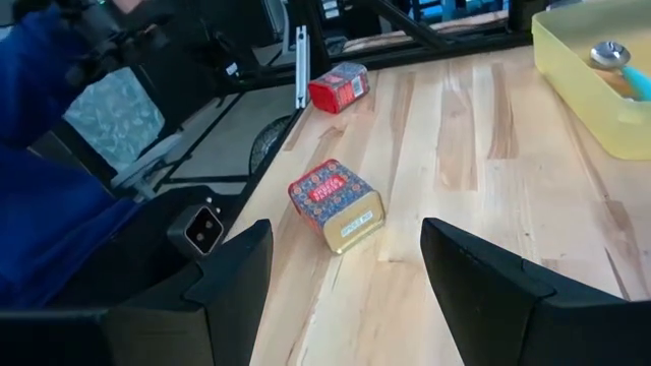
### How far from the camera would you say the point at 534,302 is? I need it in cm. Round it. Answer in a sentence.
The distance from the camera to the point at 534,302 is 6 cm.

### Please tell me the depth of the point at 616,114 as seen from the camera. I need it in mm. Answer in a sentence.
The distance from the camera to the point at 616,114 is 286 mm.

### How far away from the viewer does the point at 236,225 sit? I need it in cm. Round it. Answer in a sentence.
The point at 236,225 sits 40 cm from the camera.

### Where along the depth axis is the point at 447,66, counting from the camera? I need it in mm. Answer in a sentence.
Measured from the camera, the point at 447,66 is 554 mm away.

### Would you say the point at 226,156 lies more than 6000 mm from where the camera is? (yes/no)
no

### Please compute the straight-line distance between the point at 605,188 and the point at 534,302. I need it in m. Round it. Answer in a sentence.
The 3D distance between the point at 605,188 and the point at 534,302 comes to 0.31 m.

